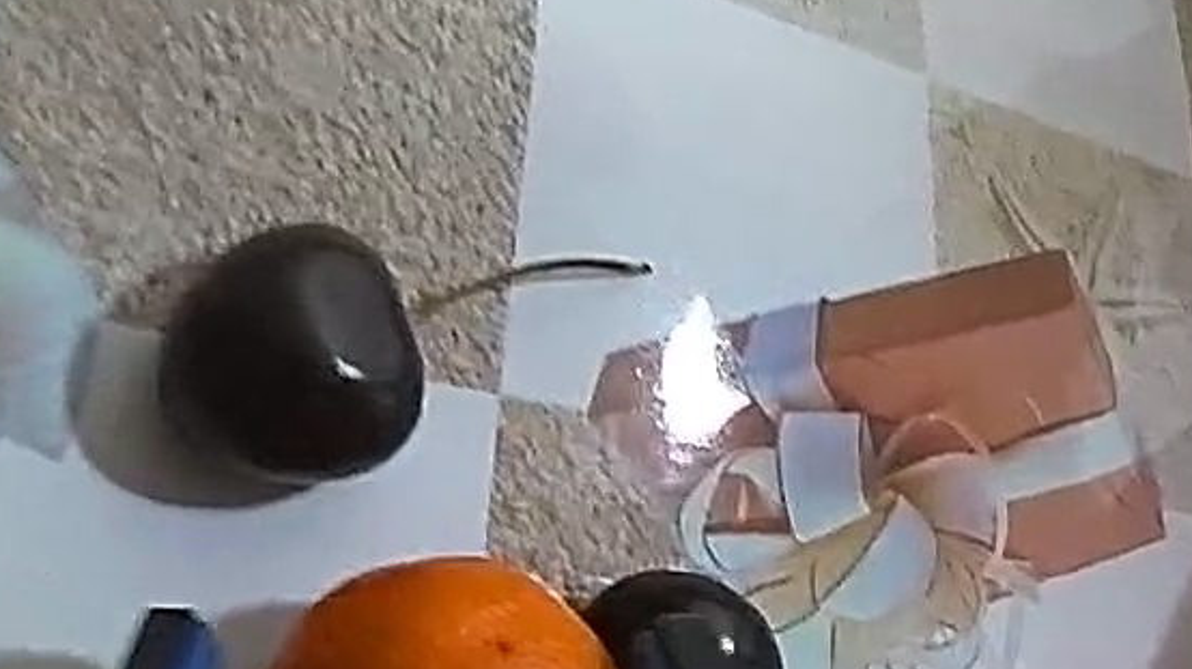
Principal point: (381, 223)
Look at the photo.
camera frame is x right, y down, z forward. where is the dark cherry, in meters?

(-0.011, 0.007, 0.131)

